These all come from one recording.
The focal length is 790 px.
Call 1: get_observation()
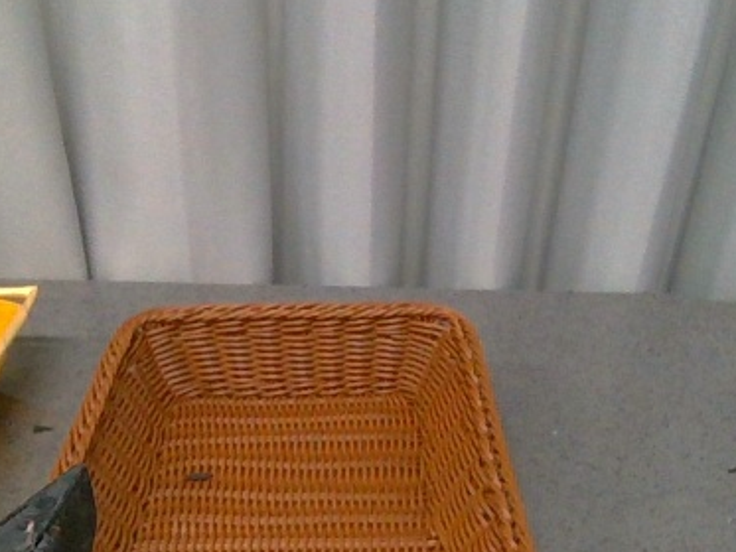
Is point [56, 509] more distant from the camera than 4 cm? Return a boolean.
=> true
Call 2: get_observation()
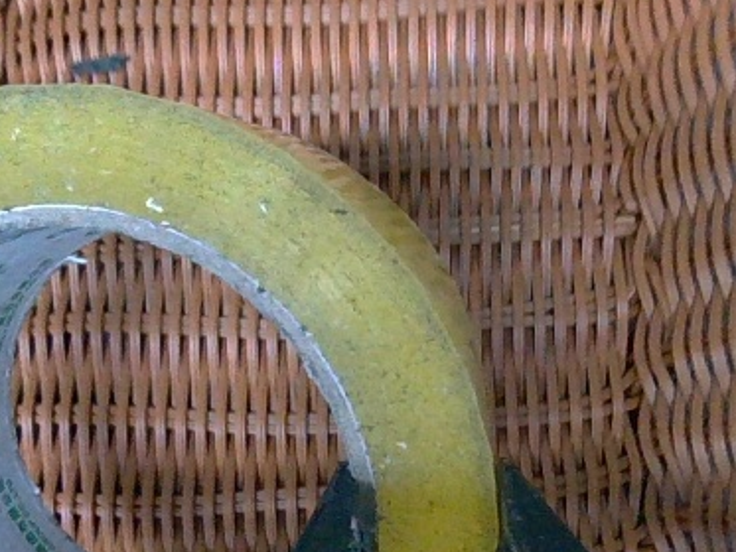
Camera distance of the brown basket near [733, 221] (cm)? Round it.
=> 17 cm
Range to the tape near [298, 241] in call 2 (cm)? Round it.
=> 9 cm
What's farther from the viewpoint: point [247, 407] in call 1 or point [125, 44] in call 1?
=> point [125, 44] in call 1
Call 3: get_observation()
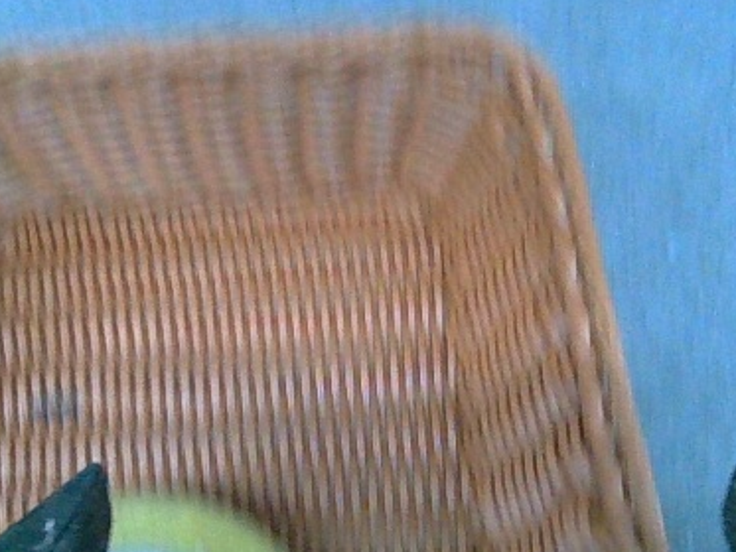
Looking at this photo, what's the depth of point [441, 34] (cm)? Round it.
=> 28 cm
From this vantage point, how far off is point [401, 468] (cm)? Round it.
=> 25 cm
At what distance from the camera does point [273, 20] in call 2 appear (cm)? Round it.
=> 21 cm
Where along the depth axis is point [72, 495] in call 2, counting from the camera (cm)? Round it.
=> 19 cm
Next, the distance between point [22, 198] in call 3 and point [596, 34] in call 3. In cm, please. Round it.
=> 27 cm
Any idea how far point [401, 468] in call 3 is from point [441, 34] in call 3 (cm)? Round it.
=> 15 cm
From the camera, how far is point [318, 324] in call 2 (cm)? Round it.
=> 9 cm
